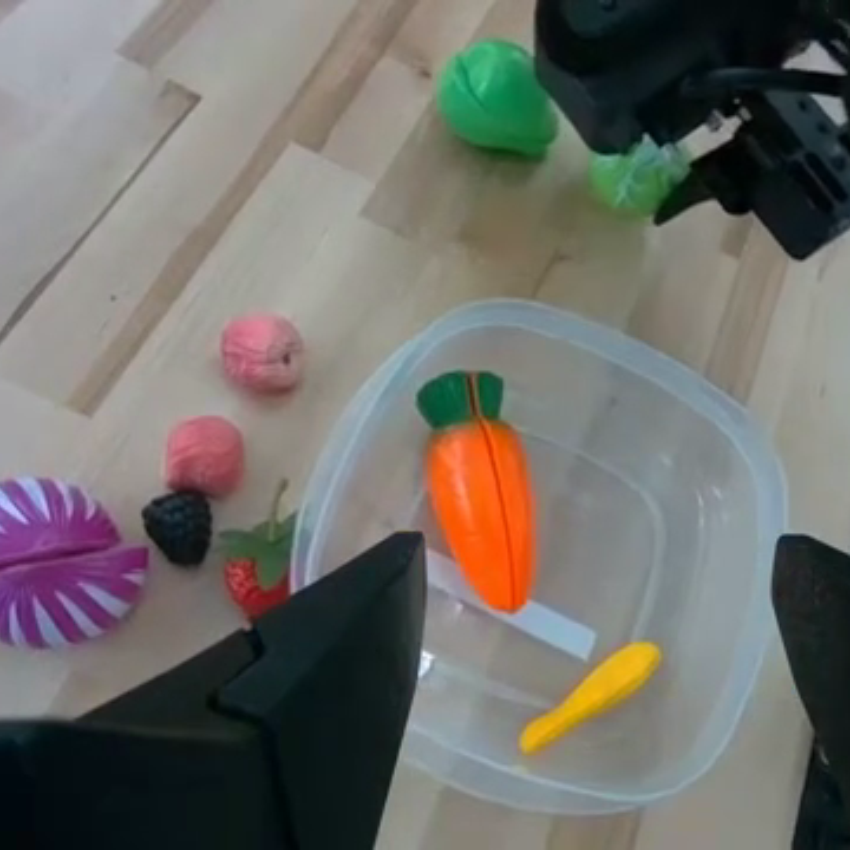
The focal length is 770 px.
To touch the strawberry near (x=256, y=567) and then the tupperware near (x=730, y=511), should the gripper travel to the left or right? Answer in JSON.
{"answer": "right"}
Pulling a string tight with the tupperware near (x=730, y=511) as the anchor and the strawberry near (x=256, y=567) as the far end, which way does it stretch in the image, left or right? Answer in JSON.
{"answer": "left"}
